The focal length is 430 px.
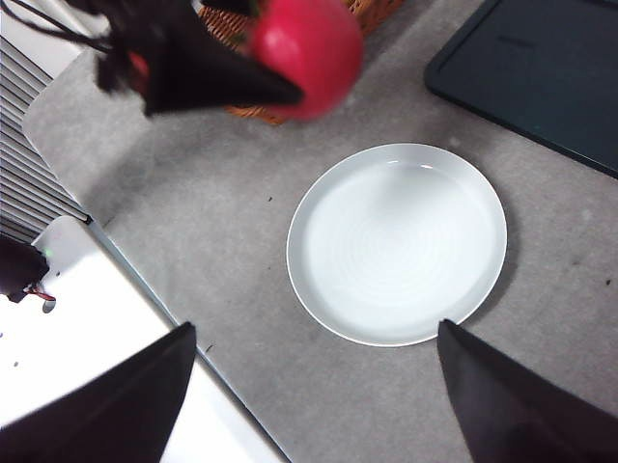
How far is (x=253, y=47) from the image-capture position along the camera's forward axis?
0.23m

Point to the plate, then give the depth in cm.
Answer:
[397,242], 37.9 cm

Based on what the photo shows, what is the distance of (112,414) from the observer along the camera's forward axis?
8.1 cm

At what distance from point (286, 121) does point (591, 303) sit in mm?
338

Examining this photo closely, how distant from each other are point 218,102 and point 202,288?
0.810ft

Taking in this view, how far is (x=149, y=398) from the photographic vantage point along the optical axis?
3.73 inches

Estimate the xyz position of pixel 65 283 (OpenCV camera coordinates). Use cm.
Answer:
(-29.0, 6.1, 50.5)

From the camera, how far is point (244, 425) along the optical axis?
36.4 cm

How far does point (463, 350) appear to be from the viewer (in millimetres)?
102

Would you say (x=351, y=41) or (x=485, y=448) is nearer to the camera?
(x=485, y=448)

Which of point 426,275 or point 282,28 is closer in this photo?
point 282,28

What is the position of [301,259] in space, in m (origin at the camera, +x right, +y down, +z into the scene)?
(-0.014, 0.027, 0.397)

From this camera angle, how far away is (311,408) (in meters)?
0.35

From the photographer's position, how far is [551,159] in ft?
1.20

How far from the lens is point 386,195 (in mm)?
400

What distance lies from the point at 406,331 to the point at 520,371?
0.26 metres

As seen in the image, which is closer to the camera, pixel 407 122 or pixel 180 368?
pixel 180 368

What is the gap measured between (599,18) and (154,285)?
0.50 metres
